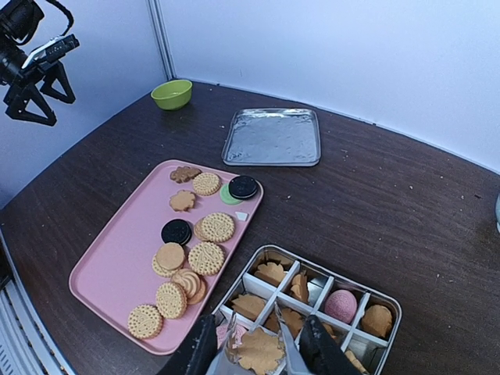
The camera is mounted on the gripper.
Taking the top-left corner as the origin, which would have the maximum y pixel coordinate, the brown flower cookie @ x=184, y=173 or the black round @ x=176, y=230?
The black round
If the black round @ x=176, y=230 were removed, would the number of items to the left of the gripper, from the camera's view, go down?
Yes
